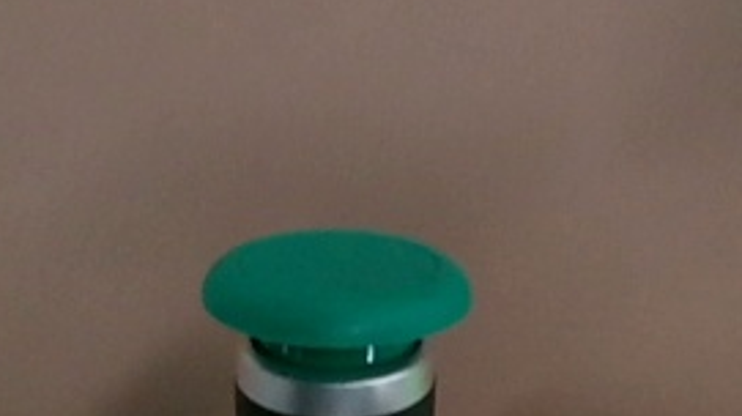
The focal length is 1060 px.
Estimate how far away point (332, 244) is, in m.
0.167
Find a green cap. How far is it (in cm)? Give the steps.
Location: (338, 307)
Edges: (206, 305), (469, 305)
Span in the image = 469 − 206 = 263 px
Actual span ≈ 3.8 cm
Depth = focal length × actual span / span in the image = 1060 × 3.8 / 263 = 15.3 cm
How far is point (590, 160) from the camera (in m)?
0.354
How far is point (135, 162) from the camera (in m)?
0.354
